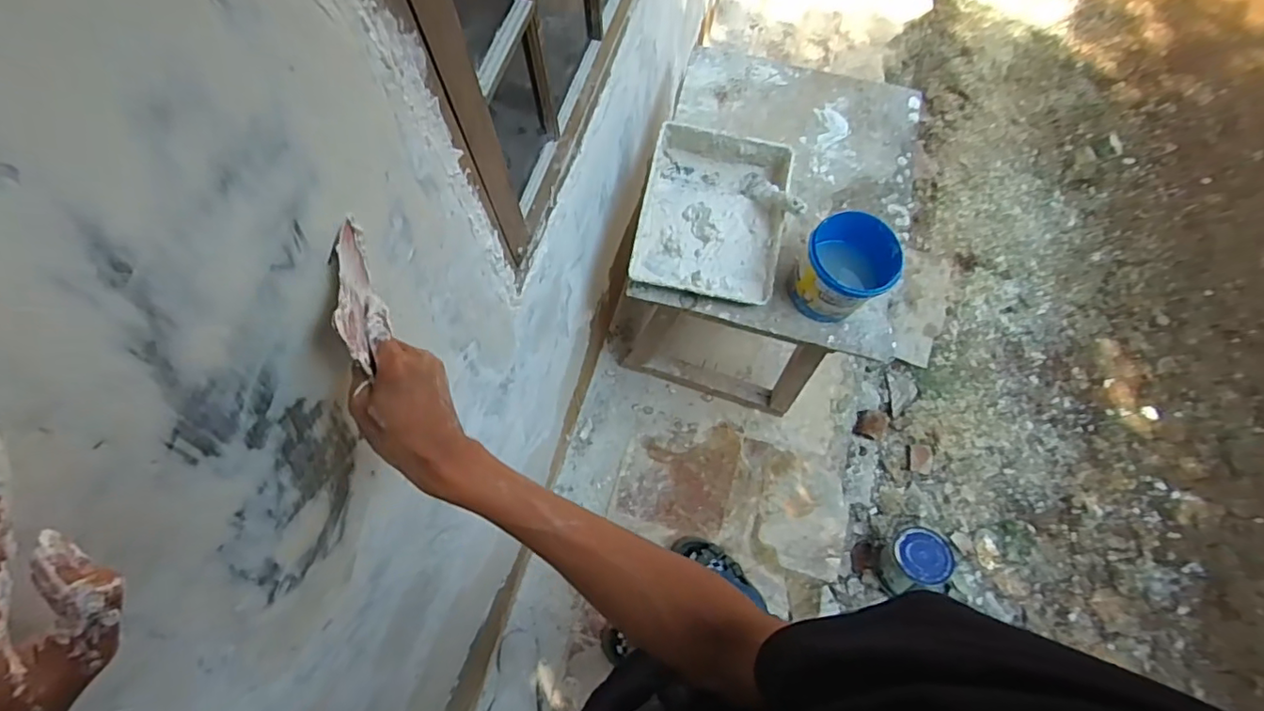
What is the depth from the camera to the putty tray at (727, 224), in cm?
117.5
